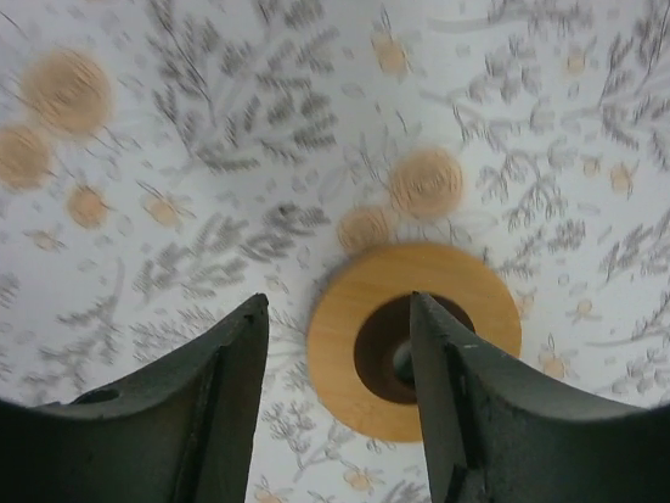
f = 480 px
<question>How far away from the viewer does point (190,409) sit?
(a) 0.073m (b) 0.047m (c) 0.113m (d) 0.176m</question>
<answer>(a) 0.073m</answer>
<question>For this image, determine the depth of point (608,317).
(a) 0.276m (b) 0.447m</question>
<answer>(a) 0.276m</answer>
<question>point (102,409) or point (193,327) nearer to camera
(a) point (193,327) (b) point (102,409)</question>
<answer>(b) point (102,409)</answer>
